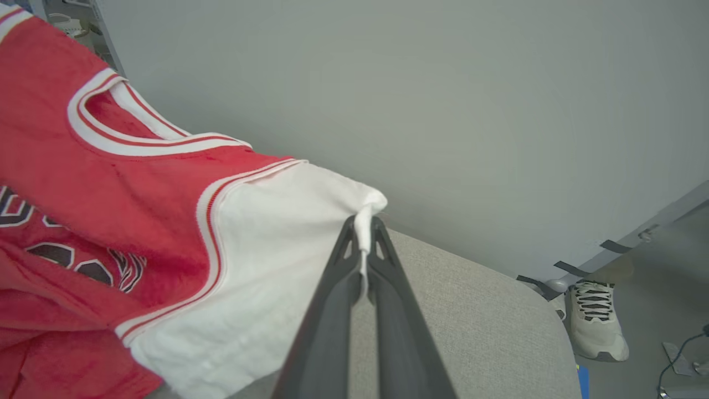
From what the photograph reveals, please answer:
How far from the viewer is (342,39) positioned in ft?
1.401

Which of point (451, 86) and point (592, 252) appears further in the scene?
point (592, 252)

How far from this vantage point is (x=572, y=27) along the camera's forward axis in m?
0.312

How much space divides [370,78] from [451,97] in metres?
0.134

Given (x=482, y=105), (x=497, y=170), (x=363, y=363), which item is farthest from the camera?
(x=497, y=170)

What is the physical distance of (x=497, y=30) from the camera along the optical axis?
1.127 ft

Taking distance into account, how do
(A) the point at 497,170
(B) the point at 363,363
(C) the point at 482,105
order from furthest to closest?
1. (A) the point at 497,170
2. (C) the point at 482,105
3. (B) the point at 363,363

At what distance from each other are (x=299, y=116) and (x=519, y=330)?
0.521m

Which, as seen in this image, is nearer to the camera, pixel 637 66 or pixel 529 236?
pixel 637 66

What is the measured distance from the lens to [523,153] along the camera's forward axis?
17.03 inches

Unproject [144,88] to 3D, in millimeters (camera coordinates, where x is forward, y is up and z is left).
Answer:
(712, 296, 560)

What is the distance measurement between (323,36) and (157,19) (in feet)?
1.282

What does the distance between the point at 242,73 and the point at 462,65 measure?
0.420m

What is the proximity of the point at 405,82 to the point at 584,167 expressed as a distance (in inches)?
12.03

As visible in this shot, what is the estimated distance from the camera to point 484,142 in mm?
446

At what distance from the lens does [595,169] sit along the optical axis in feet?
1.324

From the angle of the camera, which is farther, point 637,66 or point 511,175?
point 511,175

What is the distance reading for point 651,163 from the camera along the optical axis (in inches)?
14.44

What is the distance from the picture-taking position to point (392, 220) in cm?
65.0

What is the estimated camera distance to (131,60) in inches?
26.00

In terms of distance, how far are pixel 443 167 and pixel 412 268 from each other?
0.708ft

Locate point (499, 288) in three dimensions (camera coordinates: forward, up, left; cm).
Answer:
(40.0, -13.3, -21.7)

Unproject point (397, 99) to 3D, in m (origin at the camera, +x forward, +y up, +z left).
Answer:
(0.456, 0.166, -0.075)
